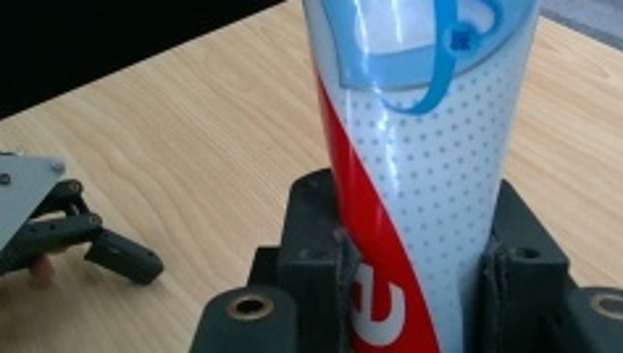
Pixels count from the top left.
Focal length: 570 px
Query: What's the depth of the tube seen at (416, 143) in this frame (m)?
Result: Around 0.066 m.
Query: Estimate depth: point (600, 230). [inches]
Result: Around 13.2 in.
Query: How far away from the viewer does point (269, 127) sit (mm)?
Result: Around 439 mm.
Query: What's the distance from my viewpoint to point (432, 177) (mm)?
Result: Around 67 mm.
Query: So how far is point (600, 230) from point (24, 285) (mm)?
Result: Around 350 mm.
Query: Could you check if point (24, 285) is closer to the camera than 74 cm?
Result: Yes.
